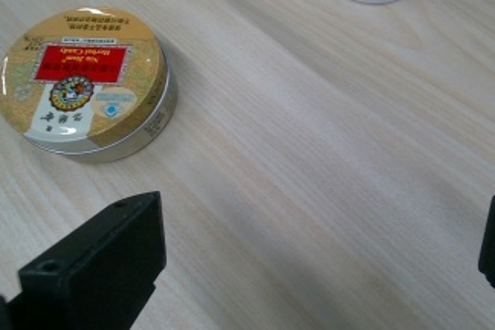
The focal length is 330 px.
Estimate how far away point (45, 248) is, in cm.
13.8
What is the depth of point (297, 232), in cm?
13.9
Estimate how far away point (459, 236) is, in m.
0.14
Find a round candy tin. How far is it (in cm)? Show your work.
Position in the image: (87, 90)
Edges: (3, 114), (166, 60)
Size in the image = √((166 − 3)² + (114 − 60)²) = 172 px
Actual size ≈ 6.8 cm
Depth = focal length × actual size / size in the image = 330 × 6.8 / 172 = 13.0 cm
